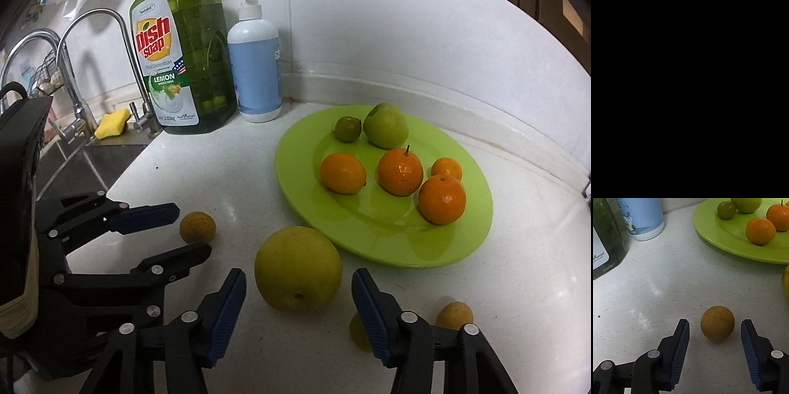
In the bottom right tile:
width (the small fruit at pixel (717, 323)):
27 mm
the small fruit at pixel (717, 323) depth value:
114 mm
